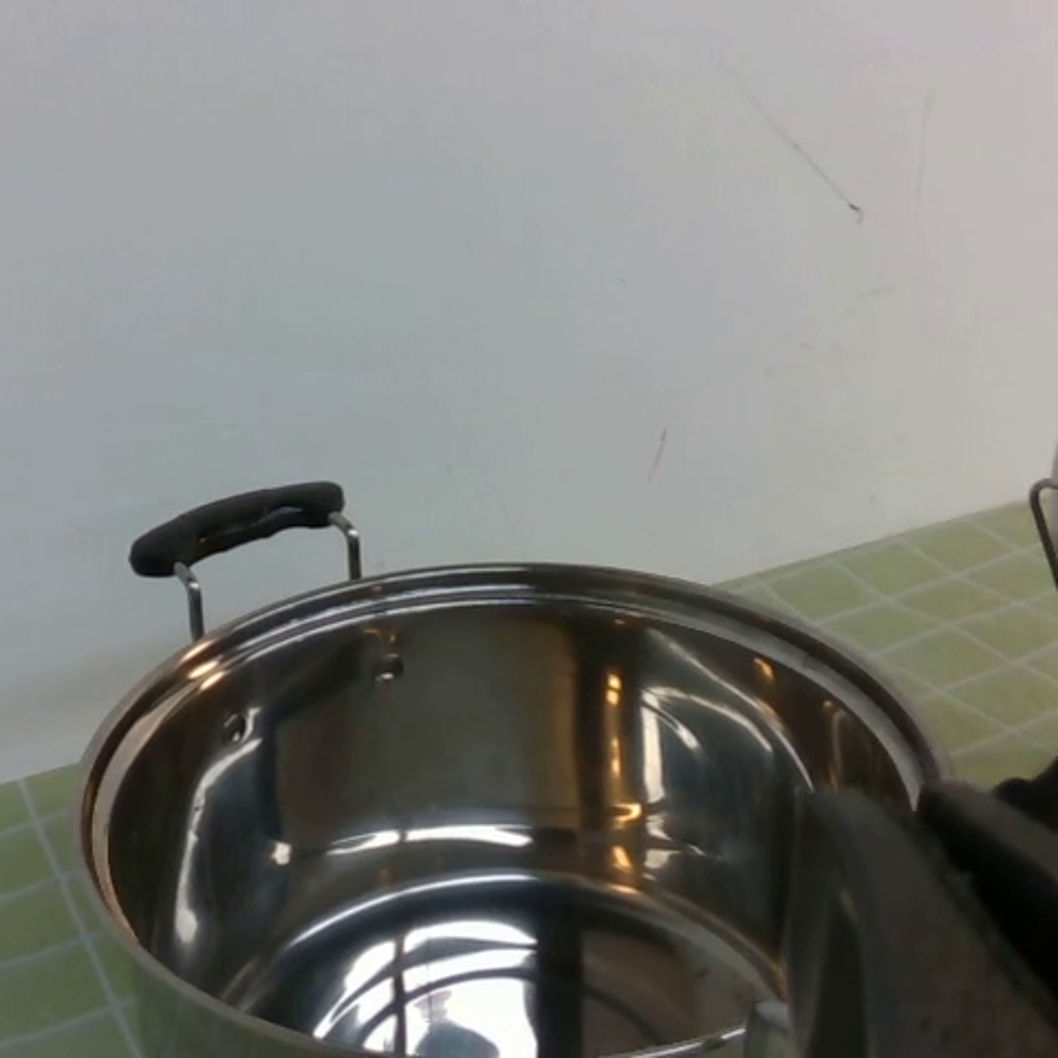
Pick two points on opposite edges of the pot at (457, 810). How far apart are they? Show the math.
Real size ≈ 23.1 cm
Edges: (84, 770), (940, 770)
Size in pixels = 940 - 84 = 856 px
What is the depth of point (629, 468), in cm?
66.6
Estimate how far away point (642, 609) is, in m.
0.450
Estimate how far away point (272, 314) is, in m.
0.556
